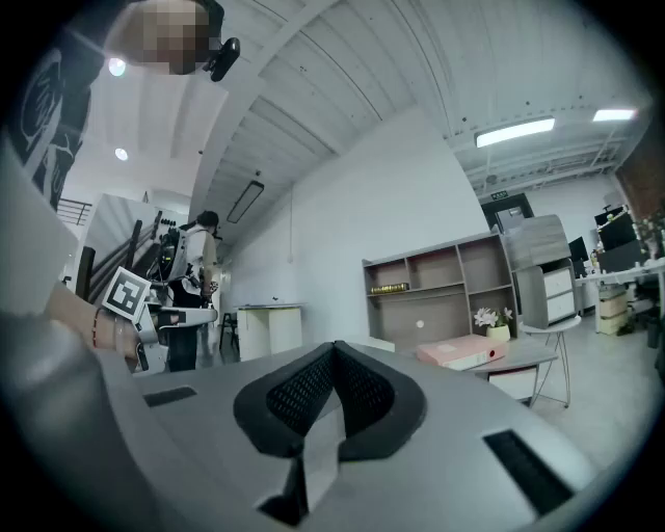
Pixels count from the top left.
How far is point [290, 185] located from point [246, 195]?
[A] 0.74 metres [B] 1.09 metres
[A] 0.74 metres
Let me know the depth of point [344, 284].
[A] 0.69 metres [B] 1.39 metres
[B] 1.39 metres
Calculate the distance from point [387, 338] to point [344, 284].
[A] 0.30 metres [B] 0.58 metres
[B] 0.58 metres
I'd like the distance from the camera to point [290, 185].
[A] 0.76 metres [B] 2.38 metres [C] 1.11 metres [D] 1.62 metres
[B] 2.38 metres
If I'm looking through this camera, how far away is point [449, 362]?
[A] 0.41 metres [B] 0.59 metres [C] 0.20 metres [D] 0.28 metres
[A] 0.41 metres
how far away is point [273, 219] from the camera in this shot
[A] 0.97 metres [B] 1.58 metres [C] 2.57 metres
[C] 2.57 metres
